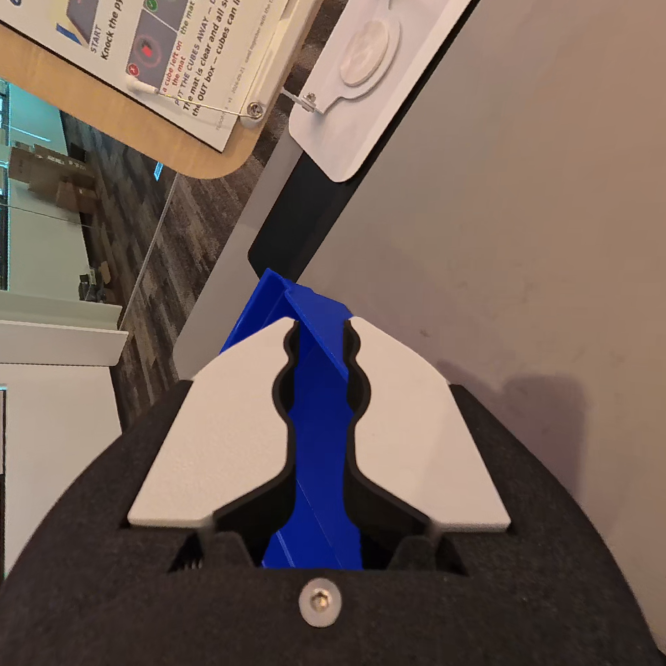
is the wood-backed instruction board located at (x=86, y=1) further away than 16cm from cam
Yes.
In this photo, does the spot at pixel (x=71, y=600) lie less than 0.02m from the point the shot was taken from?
No.
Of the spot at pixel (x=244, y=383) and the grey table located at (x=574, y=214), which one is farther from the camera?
The grey table located at (x=574, y=214) is further away.
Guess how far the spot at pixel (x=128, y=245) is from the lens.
Around 331.6cm.
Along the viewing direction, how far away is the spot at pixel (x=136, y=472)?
It's roughly 6.9cm from the lens.
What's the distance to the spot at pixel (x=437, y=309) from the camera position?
It's about 32.1cm away.
